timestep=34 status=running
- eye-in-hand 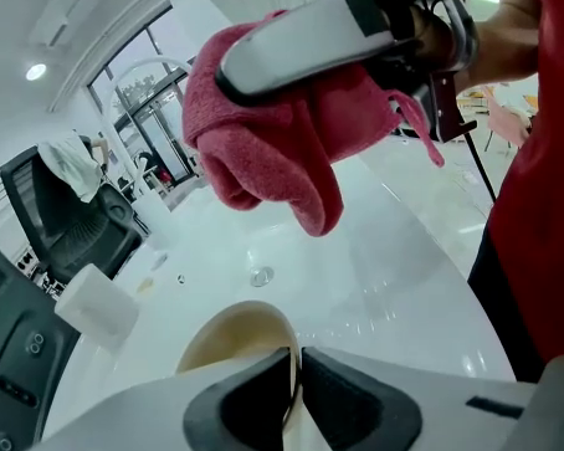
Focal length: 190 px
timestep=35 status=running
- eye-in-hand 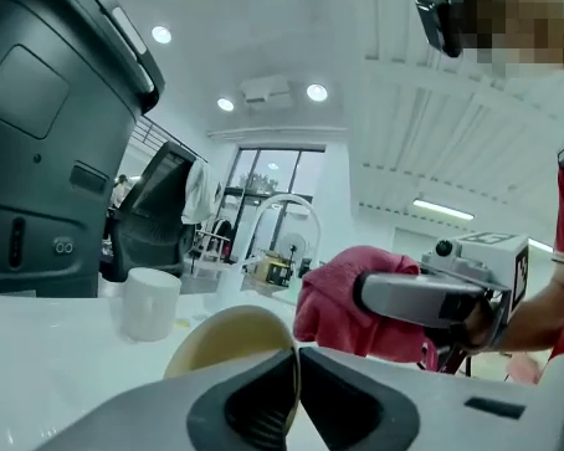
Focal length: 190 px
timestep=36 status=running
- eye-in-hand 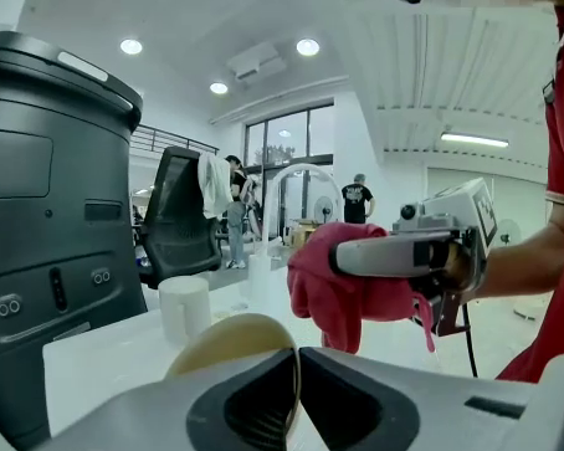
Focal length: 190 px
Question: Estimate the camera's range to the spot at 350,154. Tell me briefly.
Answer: Estimated at 411.6 cm.

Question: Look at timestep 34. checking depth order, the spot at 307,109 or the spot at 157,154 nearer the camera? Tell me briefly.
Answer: The spot at 307,109 is the nearer one.

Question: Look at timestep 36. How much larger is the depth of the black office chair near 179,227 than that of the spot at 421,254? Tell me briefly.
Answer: It's 75.2 cm deeper.

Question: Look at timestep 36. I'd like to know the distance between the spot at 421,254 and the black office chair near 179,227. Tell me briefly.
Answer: Estimated: 96.6 cm.

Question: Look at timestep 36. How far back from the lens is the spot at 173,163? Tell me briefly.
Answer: Approximately 70.8 cm.

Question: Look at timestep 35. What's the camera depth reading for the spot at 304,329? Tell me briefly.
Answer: Around 11.8 cm.

